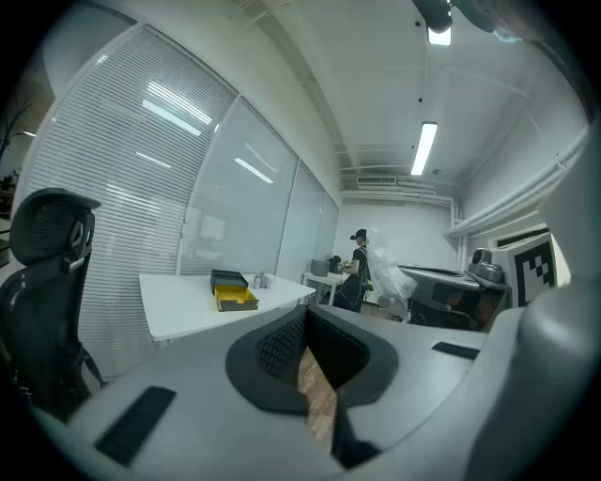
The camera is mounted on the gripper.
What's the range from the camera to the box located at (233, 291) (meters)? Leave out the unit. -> 0.764
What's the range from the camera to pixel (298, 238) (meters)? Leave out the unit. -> 1.964
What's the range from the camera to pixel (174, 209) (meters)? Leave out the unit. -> 0.698
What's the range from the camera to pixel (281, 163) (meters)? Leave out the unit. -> 1.482
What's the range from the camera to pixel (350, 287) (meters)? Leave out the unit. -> 1.700
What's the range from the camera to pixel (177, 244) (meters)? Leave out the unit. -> 0.741
